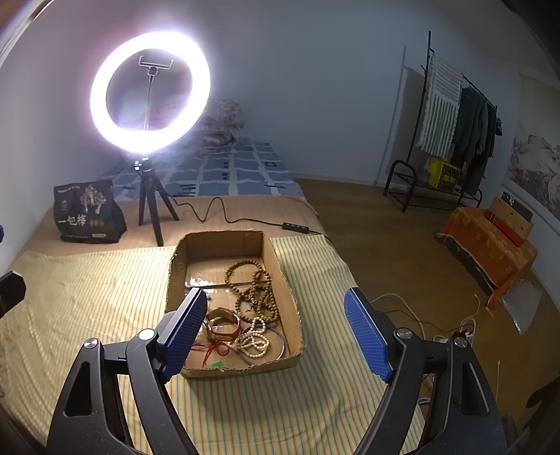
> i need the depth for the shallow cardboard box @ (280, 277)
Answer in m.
roughly 0.341 m
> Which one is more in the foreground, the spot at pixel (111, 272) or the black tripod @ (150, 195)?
the spot at pixel (111, 272)
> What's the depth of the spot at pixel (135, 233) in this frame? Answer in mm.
roughly 475 mm
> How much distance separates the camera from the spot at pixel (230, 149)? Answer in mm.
roughly 1188 mm
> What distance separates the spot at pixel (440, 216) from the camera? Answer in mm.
roughly 1630 mm
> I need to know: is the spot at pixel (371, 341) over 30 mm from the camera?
yep
